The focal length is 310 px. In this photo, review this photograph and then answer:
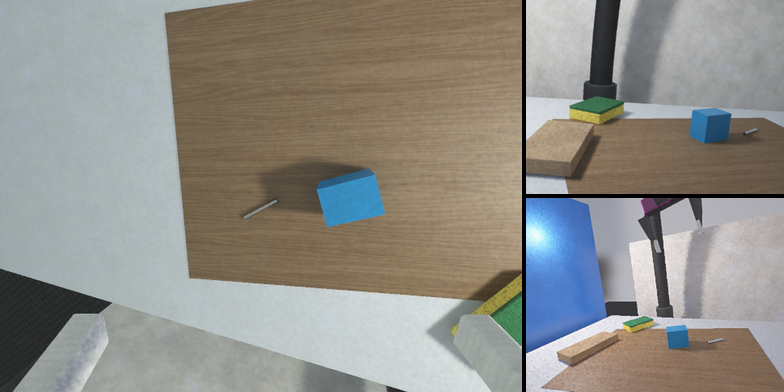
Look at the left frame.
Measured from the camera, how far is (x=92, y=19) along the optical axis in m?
0.39

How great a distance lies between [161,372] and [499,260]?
67.6 cm

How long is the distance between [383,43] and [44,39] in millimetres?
426

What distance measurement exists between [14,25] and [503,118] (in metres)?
0.60

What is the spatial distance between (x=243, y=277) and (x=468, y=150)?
0.990 feet

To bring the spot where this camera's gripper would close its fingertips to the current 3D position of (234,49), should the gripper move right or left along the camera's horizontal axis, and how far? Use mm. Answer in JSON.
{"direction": "left", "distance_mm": 38}

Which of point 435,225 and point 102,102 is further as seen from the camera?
point 102,102

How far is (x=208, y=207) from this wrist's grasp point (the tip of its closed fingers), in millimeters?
318

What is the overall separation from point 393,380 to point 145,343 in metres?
0.60

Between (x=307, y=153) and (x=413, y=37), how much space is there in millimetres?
157

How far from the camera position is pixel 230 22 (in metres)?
0.35

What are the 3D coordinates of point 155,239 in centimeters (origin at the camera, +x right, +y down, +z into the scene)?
(-14.9, 6.2, 43.3)

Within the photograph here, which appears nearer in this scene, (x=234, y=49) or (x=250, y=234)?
(x=234, y=49)

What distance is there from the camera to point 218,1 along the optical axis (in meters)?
0.35

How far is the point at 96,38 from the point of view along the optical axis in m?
0.39

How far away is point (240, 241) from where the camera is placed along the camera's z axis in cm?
40.2

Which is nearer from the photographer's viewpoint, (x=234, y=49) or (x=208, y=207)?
(x=234, y=49)

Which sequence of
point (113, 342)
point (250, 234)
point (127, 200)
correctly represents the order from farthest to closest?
point (113, 342) → point (127, 200) → point (250, 234)

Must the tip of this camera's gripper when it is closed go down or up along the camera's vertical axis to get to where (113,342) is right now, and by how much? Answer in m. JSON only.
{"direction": "down", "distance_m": 0.315}

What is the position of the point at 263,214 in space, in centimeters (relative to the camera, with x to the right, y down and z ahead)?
(0.4, 2.3, 38.7)

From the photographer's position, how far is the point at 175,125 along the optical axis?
0.39 metres

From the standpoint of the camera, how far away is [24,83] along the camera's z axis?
42.8 centimetres

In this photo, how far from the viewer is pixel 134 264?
1.477 ft

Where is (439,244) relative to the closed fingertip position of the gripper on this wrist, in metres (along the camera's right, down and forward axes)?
(0.194, 0.015, 0.253)

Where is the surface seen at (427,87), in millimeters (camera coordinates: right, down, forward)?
(172, -112, 317)

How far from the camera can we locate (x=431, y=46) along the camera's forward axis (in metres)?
0.31

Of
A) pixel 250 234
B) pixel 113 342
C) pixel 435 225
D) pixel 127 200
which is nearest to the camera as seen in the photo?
pixel 435 225
